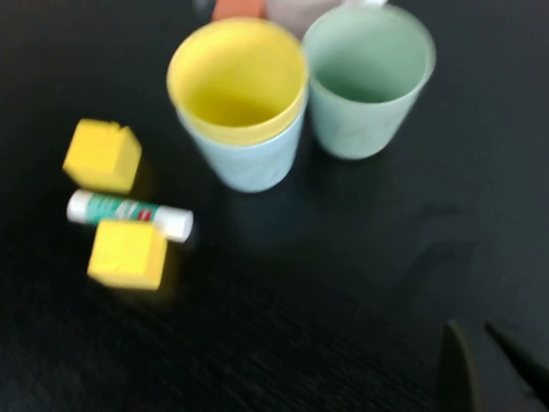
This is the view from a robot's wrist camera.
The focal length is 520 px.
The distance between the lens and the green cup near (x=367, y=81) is 390 mm.
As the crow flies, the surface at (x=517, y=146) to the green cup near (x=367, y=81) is 118 mm.
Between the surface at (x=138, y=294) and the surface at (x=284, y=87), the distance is 170 mm.
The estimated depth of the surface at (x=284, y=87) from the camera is 335 mm.
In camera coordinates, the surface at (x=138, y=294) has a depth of 356 mm.
